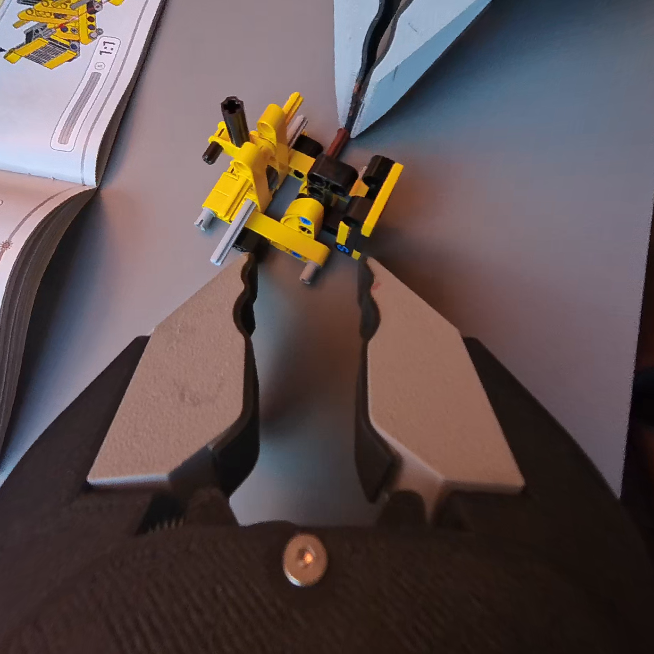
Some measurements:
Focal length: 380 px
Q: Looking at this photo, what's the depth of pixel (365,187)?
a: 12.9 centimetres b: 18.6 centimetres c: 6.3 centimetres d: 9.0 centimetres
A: a
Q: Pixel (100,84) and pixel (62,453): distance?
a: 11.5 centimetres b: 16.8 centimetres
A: b
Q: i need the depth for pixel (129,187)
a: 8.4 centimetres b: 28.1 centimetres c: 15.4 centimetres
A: c
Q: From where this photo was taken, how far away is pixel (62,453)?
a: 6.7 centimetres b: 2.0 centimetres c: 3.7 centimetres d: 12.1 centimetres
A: a
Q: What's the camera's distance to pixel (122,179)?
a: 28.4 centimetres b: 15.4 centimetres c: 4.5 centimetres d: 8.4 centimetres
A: b
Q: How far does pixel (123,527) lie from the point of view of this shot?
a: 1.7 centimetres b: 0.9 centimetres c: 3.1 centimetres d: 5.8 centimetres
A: d
